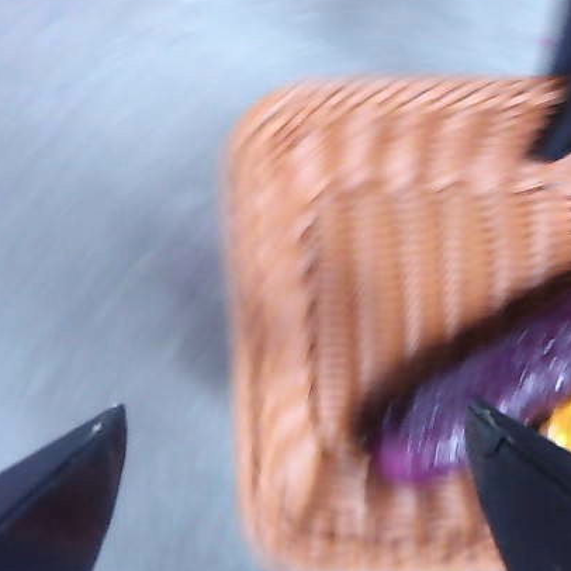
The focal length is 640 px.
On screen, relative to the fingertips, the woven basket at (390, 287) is higher.
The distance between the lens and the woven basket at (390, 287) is 31.5 centimetres.
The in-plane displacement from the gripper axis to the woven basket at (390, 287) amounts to 4.6 centimetres right and 3.5 centimetres down.
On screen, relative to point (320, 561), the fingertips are higher.
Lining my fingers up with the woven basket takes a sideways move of 4.6 centimetres right.
